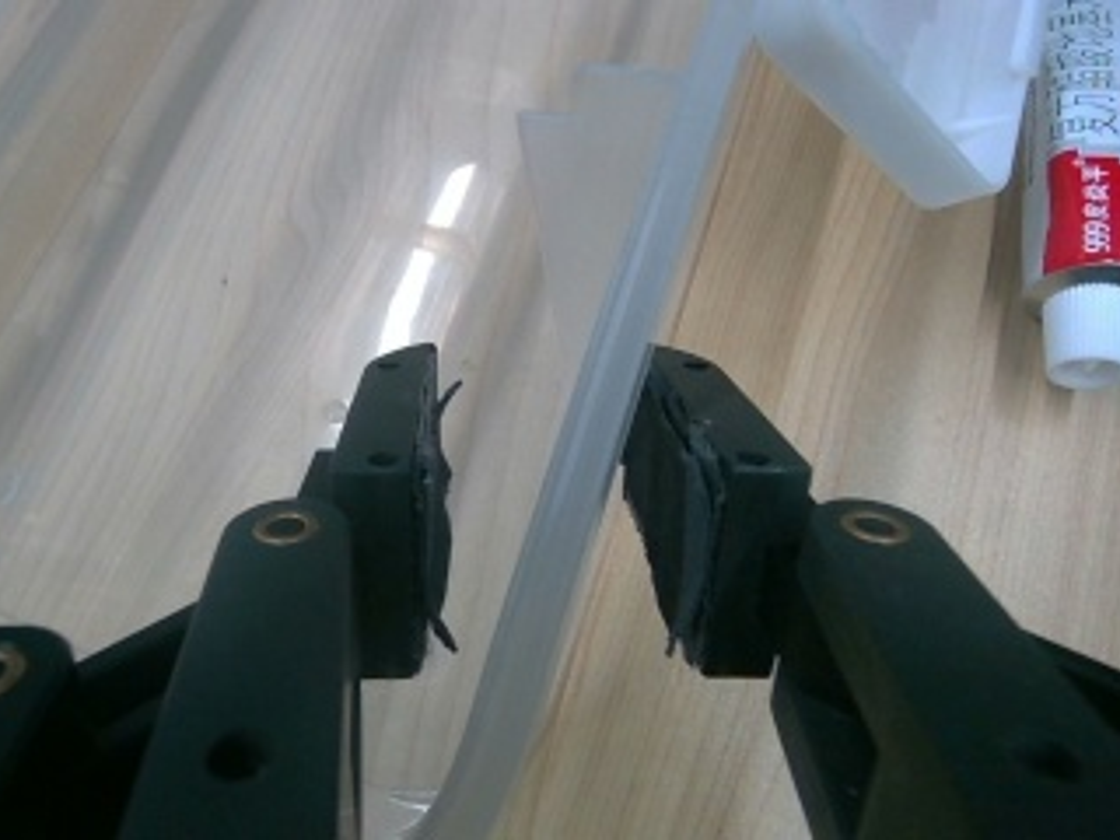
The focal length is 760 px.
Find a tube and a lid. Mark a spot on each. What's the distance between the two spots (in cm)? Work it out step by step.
Tube: pixel (1093, 131), depth ≈ 15.6 cm
Lid: pixel (1090, 313), depth ≈ 14.4 cm
Difference across the image ≈ 4.1 cm
Depth difference = 15.6 - 14.4 = 1.2 cm
Straight-line distance = sqrt(difference across the image^2 + depth difference^2) = sqrt(4.1^2 + 1.2^2) = 4.3 cm
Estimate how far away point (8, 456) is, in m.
0.195
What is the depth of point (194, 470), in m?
0.185
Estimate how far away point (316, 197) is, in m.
0.206
